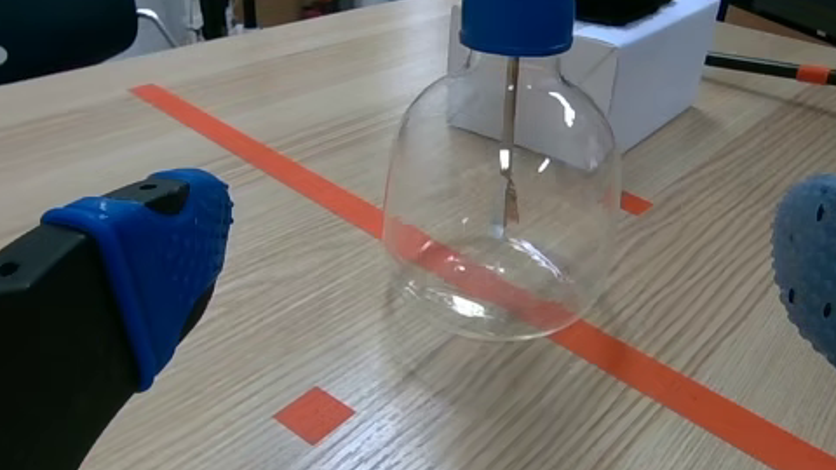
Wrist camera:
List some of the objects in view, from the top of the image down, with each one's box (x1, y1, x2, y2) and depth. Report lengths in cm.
- clear glass bottle: [383, 50, 620, 341]; 23.6 cm
- red object: [796, 64, 831, 85]; 50.5 cm
- red object: [620, 191, 653, 216]; 37.4 cm
- red object: [275, 386, 354, 446]; 23.5 cm

